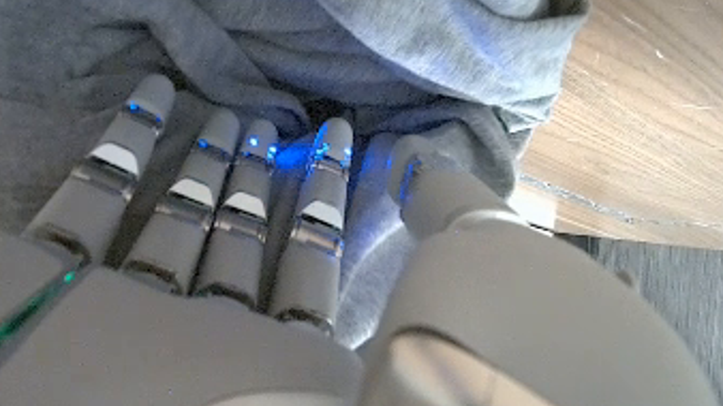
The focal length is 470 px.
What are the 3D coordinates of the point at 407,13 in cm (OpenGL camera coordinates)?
(1.0, 4.0, -11.1)

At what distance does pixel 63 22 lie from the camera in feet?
0.364

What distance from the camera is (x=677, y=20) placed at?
174mm

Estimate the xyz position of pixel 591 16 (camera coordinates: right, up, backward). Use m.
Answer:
(0.075, 0.059, -0.176)

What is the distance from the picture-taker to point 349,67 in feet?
0.440

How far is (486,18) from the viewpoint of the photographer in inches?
4.67

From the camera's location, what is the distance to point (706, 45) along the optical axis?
0.619 feet

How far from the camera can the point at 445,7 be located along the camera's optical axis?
11.3cm

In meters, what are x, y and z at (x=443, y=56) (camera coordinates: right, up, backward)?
(0.019, 0.033, -0.120)

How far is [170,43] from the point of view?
120 mm

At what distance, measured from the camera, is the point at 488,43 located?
0.401ft

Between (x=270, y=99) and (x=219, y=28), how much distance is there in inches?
0.94

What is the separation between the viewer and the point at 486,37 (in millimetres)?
121
